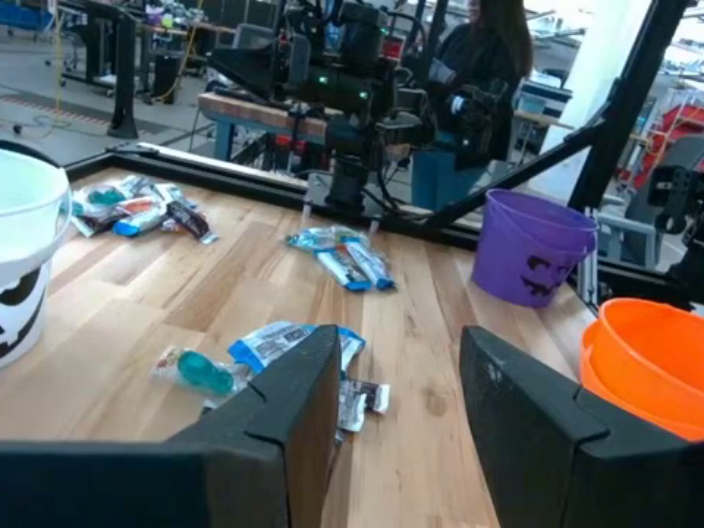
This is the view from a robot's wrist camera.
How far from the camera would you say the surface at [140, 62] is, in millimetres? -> 4809
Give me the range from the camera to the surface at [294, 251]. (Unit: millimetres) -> 603
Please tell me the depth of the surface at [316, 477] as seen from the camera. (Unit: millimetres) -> 76
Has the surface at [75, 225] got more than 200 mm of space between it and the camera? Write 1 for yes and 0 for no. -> 1
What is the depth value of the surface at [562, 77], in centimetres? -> 473
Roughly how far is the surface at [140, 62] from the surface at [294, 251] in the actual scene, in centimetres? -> 510
